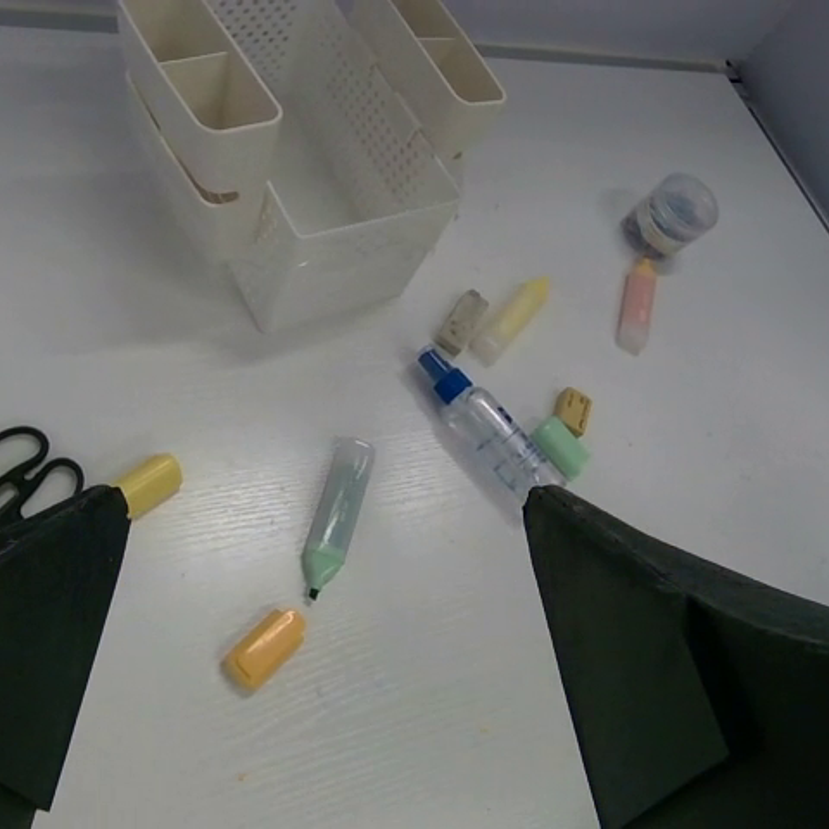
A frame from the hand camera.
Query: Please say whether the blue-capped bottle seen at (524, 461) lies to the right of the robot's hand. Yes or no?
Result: yes
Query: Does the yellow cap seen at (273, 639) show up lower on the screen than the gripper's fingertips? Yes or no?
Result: yes
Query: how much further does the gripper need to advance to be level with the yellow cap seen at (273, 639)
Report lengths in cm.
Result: 5.4 cm
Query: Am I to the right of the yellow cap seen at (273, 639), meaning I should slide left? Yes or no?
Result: yes
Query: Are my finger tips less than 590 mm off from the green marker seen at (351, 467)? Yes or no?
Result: yes
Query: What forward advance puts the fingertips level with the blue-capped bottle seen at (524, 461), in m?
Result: 0.177 m
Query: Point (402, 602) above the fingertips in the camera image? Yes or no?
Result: no
